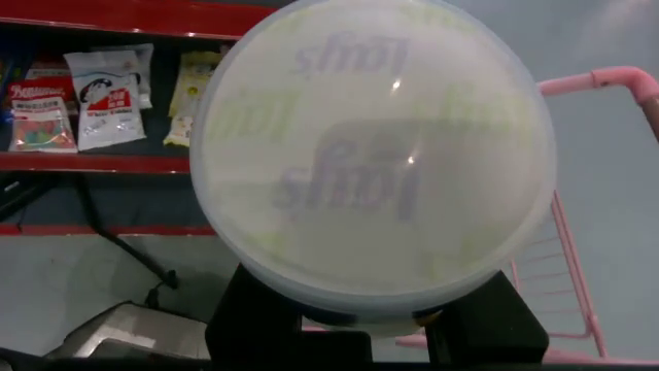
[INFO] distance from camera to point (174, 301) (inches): 43.8
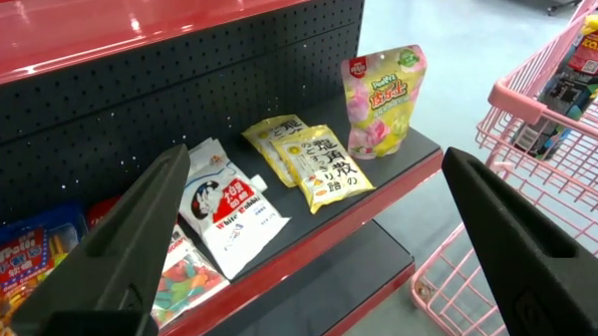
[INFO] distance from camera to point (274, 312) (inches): 32.3
